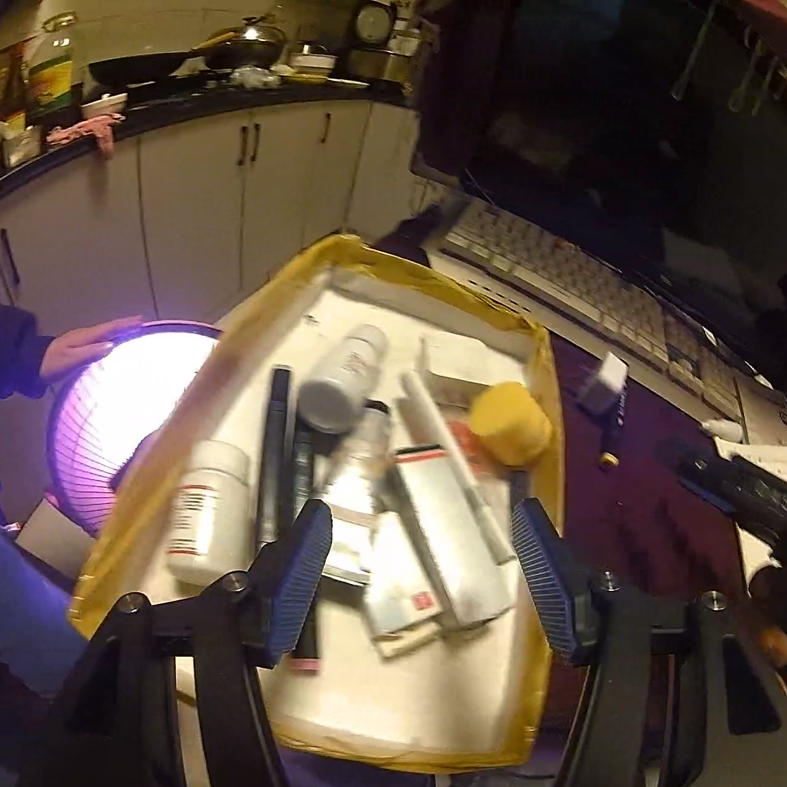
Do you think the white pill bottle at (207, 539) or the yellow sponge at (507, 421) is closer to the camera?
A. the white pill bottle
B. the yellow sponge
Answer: A.
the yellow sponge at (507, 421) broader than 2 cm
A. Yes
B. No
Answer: A.
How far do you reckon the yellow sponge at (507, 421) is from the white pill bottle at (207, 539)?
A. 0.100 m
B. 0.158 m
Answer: B.
